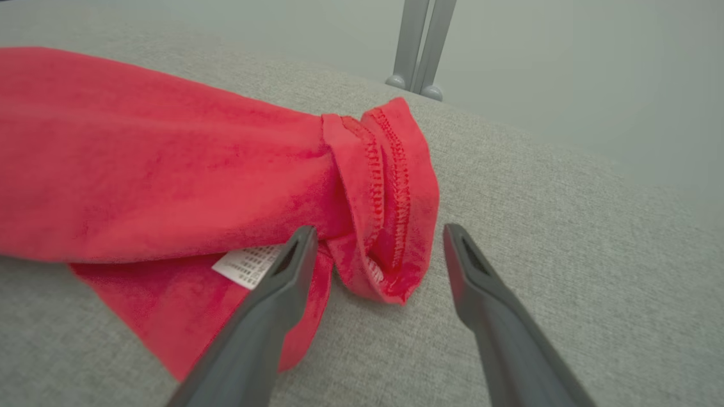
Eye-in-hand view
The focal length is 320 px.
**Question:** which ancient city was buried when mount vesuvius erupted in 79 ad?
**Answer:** pompeii

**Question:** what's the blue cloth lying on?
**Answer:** the cloth is actually red, and it's lying on a grey surface.

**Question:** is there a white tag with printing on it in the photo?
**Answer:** yes, there's a white printed tag partly hidden by the left gripper finger.

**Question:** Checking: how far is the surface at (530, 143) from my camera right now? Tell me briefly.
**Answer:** The depth is 0.256 metres.

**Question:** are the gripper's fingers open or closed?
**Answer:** they're open

